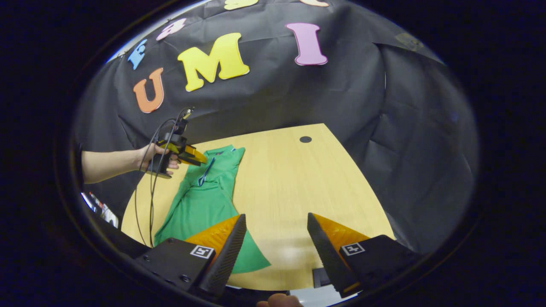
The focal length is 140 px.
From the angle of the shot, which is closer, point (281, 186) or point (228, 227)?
point (228, 227)

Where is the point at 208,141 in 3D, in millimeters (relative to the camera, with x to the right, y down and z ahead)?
(-390, -106, 751)

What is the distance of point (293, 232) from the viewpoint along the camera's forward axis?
28.2 centimetres

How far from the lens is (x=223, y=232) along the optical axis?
0.321 ft

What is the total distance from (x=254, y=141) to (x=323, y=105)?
412 millimetres

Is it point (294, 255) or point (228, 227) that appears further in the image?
point (294, 255)

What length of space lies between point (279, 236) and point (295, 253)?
0.066m

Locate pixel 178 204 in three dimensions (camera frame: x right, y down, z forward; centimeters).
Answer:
(-33.4, 19.0, 36.5)

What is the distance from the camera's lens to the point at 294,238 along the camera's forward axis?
26.7cm

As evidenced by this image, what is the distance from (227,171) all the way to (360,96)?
773 mm

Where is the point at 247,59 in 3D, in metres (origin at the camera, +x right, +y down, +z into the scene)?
(-0.118, -0.496, 0.454)

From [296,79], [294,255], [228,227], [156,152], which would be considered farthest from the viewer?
[296,79]

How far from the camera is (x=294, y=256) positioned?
0.747 feet

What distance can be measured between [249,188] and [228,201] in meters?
0.081

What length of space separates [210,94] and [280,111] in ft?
1.219

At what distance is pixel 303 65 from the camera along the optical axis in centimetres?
47.5

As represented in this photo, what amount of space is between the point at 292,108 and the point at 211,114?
0.419m

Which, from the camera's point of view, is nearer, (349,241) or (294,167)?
(349,241)

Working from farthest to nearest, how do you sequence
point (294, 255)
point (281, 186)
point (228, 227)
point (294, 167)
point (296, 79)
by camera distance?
1. point (296, 79)
2. point (294, 167)
3. point (281, 186)
4. point (294, 255)
5. point (228, 227)

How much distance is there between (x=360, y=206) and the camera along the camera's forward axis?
0.968 ft

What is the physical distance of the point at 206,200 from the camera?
0.388m

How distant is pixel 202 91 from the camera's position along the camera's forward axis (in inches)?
21.31

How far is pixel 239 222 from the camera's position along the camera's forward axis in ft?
0.395
